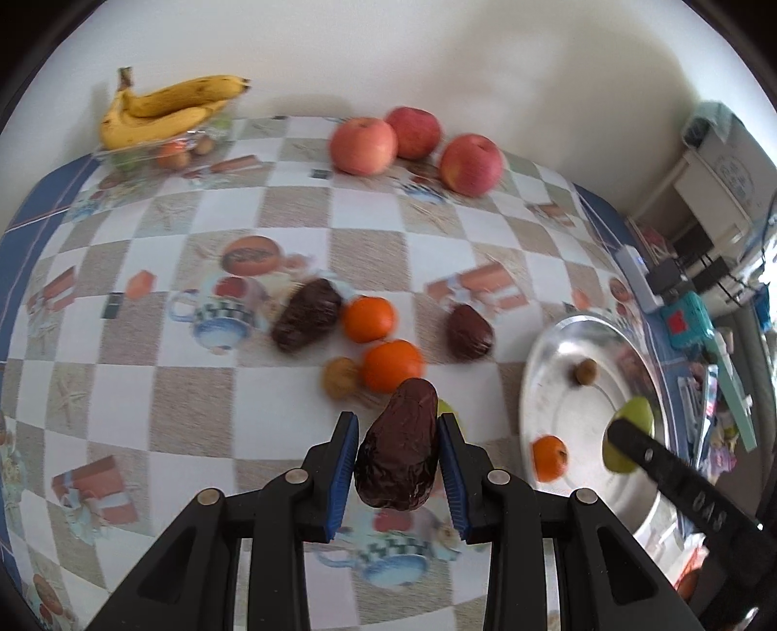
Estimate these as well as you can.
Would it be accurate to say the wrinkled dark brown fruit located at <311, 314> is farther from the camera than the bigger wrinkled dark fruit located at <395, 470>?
Yes.
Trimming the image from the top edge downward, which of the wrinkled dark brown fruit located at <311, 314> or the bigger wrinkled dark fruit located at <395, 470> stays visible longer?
The bigger wrinkled dark fruit.
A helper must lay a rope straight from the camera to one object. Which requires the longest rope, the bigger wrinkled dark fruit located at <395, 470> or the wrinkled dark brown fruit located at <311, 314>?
The wrinkled dark brown fruit.
